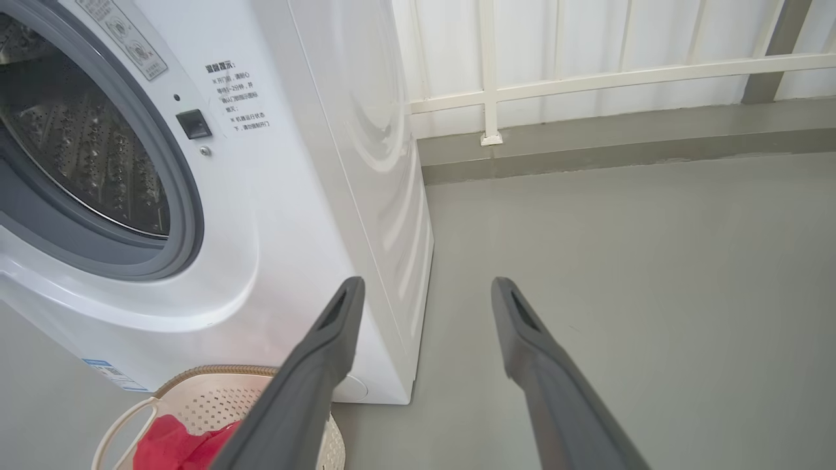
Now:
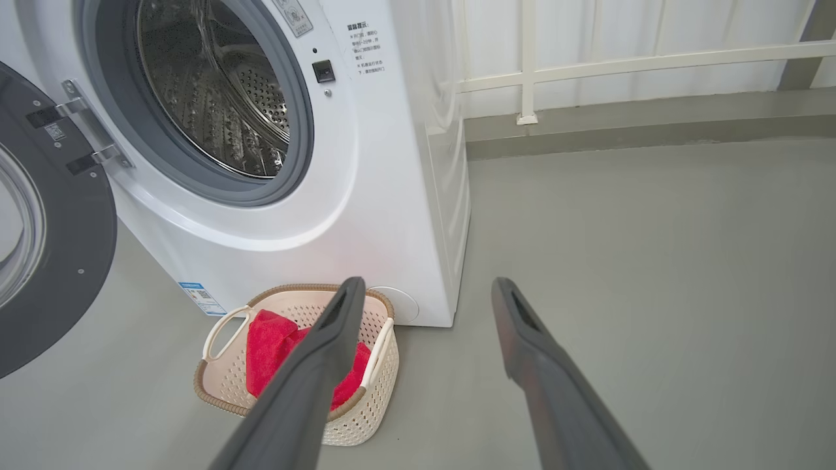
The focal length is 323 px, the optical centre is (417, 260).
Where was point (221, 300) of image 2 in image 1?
[135, 377]
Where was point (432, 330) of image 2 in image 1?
[385, 409]
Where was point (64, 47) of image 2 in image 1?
out of view
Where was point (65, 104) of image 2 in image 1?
out of view
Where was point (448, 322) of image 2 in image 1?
[404, 399]
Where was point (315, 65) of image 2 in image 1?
[181, 117]
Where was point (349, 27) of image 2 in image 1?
[208, 69]
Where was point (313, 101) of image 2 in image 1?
[189, 161]
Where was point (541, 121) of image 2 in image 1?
[506, 141]
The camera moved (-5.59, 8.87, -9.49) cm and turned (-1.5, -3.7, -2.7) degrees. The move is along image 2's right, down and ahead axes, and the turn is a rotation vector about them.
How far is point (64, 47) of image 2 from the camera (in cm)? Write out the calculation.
Same point in image 1: out of view, so can't triangulate
Estimated depth ~ 41.2 cm
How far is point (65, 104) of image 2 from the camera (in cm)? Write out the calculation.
Same point in image 1: out of view, so can't triangulate
Estimated depth ~ 44.2 cm
